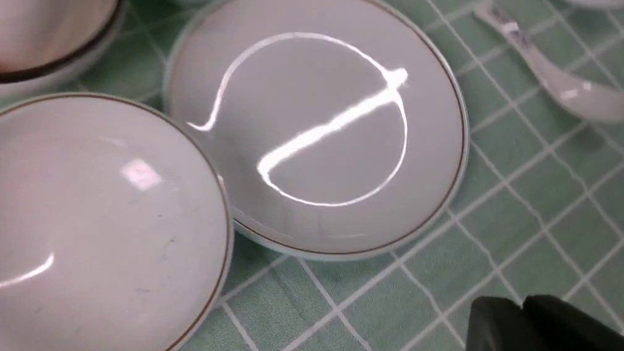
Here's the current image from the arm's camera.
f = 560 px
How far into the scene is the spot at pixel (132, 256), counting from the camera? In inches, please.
That's 11.2in.

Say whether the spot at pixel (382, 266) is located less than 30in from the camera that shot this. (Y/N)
Y.

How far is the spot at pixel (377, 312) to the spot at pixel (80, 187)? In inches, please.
~6.8in

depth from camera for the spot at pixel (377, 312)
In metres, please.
About 0.312m from the camera.

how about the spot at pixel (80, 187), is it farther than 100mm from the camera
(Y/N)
Y.

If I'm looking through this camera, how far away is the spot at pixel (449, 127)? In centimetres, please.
It's roughly 36.0cm from the lens.

